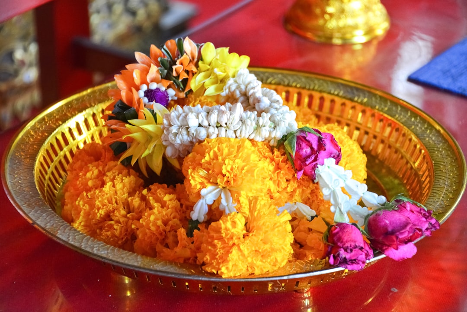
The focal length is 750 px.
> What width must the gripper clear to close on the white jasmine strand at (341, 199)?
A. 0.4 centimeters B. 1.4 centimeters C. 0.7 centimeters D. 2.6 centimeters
D
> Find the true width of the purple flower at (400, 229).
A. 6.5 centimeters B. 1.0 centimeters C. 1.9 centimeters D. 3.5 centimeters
D
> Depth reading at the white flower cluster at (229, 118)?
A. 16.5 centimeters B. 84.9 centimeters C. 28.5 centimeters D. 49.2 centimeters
D
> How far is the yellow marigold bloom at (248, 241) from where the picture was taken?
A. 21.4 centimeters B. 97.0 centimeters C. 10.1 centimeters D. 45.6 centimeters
D
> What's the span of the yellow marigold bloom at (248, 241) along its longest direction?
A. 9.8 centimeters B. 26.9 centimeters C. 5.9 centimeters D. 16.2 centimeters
C
